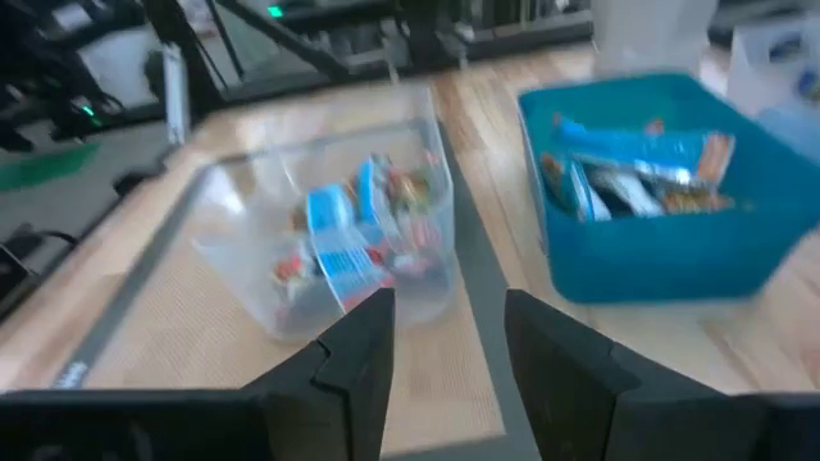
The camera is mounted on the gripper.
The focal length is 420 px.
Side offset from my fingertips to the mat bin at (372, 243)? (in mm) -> 30 mm left
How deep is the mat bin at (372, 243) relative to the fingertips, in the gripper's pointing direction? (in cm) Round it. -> roughly 9 cm
